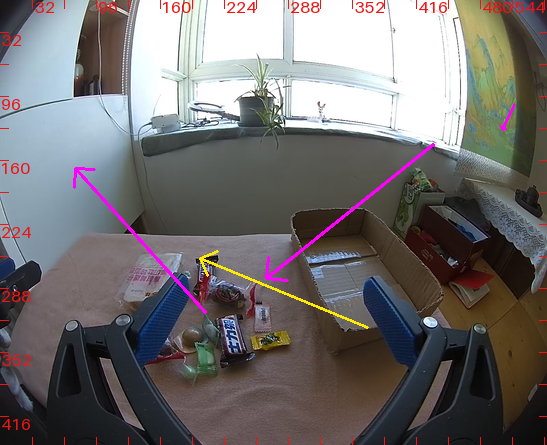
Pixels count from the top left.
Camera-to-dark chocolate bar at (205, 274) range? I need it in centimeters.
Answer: about 29.4 cm
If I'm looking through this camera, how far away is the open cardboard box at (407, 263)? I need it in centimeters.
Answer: about 28.6 cm
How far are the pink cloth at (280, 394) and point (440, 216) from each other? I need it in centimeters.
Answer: about 83.7 cm
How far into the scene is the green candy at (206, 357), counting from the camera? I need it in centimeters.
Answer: about 19.6 cm
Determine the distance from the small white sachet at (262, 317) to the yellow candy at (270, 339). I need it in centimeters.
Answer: about 4.0 cm
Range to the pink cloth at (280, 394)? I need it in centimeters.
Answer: about 16.4 cm
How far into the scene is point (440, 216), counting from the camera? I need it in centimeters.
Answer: about 65.3 cm
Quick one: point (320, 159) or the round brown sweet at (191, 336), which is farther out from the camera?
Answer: point (320, 159)
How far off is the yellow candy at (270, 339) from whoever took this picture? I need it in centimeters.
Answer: about 22.3 cm
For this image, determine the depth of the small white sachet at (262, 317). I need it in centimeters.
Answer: about 25.9 cm
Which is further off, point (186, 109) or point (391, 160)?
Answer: point (186, 109)
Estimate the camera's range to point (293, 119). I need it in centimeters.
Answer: about 136.3 cm
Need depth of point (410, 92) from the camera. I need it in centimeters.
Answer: about 127.6 cm
